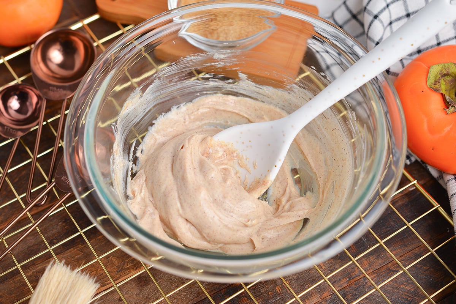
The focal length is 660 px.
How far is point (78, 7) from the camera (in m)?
0.457
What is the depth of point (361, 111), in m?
0.368
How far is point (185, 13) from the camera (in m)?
0.374
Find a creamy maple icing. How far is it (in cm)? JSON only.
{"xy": [214, 188], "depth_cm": 36.5}
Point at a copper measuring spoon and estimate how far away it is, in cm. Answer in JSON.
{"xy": [59, 81], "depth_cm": 41.9}
